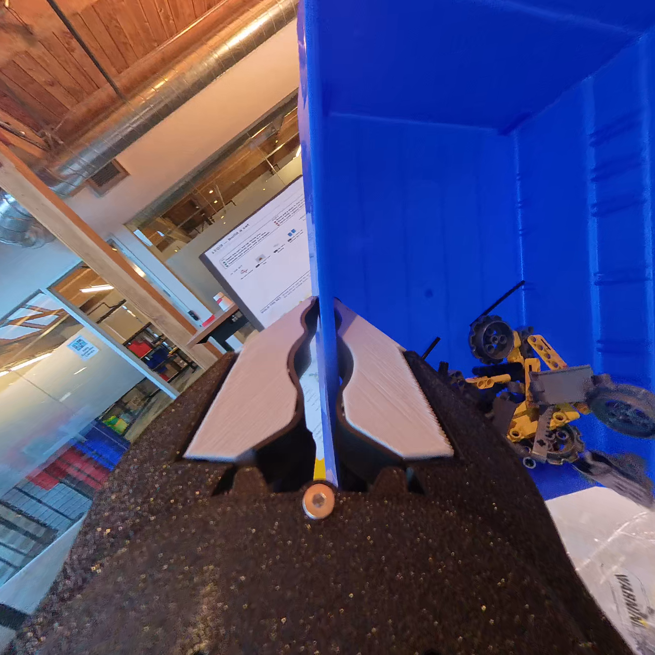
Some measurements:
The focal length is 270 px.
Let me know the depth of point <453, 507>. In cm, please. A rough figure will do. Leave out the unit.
5
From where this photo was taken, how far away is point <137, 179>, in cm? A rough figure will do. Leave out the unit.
316
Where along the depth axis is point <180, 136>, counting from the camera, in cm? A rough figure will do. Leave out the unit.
317
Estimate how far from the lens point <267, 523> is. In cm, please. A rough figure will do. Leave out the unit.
5
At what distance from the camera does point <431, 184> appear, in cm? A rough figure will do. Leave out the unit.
21
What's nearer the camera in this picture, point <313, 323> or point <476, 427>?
point <476, 427>
